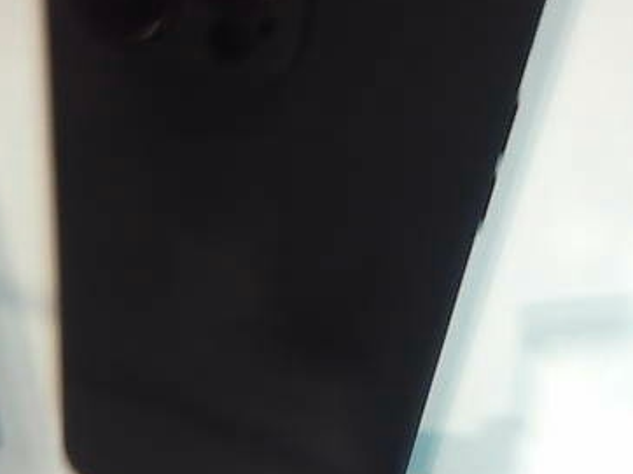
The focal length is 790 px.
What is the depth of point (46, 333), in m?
0.189
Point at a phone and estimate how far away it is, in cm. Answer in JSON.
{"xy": [296, 6], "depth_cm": 12.6}
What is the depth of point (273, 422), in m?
0.178
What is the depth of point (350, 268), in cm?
15.2
